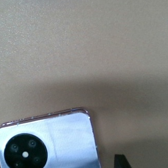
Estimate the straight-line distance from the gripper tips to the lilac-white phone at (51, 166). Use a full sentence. Measured at the fingertips, my distance to the lilac-white phone at (51, 166) is 1.5 cm.
